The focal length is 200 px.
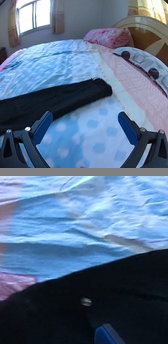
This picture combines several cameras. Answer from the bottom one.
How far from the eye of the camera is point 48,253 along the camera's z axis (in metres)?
0.239

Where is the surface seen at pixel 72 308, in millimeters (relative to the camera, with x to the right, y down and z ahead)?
(-10, 44, 177)

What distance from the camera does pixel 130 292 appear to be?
7.67 inches

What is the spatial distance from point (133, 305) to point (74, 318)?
2.40 inches

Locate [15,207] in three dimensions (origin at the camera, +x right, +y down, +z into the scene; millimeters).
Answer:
(-106, -87, 295)

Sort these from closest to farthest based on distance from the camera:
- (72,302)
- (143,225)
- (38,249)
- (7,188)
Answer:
(72,302), (38,249), (143,225), (7,188)

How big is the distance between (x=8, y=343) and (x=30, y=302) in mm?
41

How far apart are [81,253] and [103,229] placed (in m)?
0.057

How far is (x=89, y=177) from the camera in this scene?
0.384 m

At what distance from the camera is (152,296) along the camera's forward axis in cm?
19.3

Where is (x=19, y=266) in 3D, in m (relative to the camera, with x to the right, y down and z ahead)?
(-0.076, 0.008, 0.221)

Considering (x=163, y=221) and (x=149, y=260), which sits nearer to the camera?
(x=149, y=260)

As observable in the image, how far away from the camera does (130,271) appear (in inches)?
8.06

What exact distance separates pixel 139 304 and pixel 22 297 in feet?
0.373

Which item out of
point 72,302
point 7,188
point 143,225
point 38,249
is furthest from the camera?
point 7,188

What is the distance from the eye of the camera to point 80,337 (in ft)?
0.525

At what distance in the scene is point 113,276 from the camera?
200 millimetres

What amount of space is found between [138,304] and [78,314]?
62 mm

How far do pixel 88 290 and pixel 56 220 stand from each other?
13.4 cm

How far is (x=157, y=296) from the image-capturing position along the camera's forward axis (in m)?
0.192

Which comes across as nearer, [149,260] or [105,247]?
[149,260]

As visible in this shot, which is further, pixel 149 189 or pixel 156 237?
pixel 149 189

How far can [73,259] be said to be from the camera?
9.29 inches
